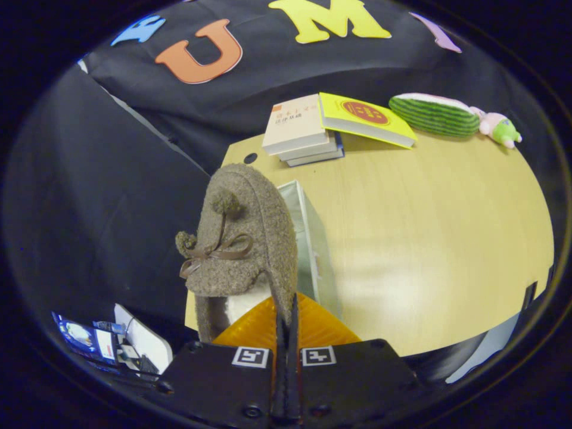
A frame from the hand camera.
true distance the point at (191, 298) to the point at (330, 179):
54.7 cm
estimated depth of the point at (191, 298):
46.8 cm
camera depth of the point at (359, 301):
32.1 cm
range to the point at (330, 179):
49.7 cm
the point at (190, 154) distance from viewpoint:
87.1 cm
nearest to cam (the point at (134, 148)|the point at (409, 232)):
The point at (409, 232)
